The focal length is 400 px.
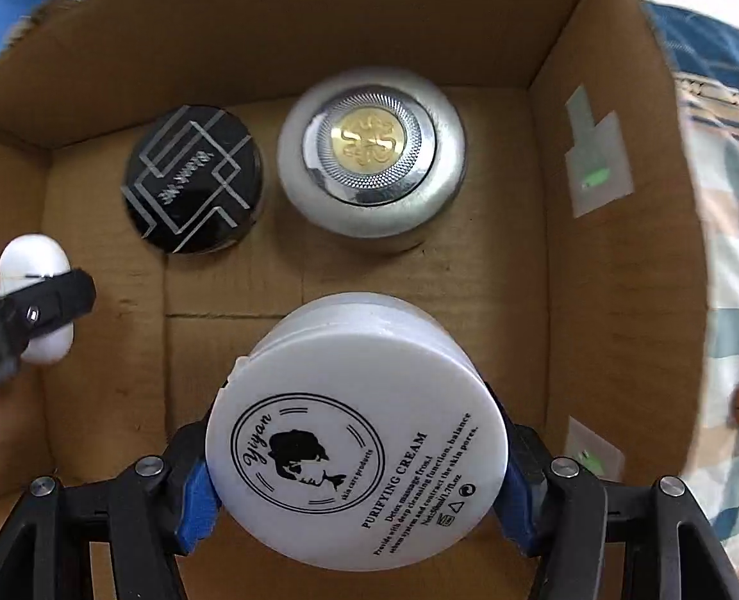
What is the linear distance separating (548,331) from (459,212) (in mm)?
72

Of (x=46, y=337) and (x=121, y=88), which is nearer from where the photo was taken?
(x=46, y=337)

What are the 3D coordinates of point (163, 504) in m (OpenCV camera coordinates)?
(-0.041, 0.042, 0.065)

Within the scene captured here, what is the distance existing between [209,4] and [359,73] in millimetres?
67

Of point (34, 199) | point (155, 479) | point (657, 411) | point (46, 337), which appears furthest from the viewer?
point (34, 199)

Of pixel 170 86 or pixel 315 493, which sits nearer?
pixel 315 493

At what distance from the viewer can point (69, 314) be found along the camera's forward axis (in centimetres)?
12.1

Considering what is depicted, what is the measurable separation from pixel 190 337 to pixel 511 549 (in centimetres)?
20.6

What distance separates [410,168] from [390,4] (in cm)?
6.9

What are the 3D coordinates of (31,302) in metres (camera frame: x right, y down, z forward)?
(-0.117, 0.002, 0.099)

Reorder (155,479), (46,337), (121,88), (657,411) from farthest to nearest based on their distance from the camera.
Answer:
(121,88) → (46,337) → (657,411) → (155,479)

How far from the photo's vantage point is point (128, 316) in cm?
20.0

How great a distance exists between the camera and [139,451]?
200 mm

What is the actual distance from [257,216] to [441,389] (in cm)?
14.6

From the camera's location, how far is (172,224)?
17.0 cm

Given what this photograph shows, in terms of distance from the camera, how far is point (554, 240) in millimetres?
169

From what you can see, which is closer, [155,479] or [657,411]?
[155,479]

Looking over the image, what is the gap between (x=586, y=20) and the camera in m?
0.10

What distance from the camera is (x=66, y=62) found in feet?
0.39

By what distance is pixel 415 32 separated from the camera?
0.14 m

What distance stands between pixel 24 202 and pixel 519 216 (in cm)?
31.2

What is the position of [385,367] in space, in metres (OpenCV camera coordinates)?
(0.003, 0.012, 0.073)

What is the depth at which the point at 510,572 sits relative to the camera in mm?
148
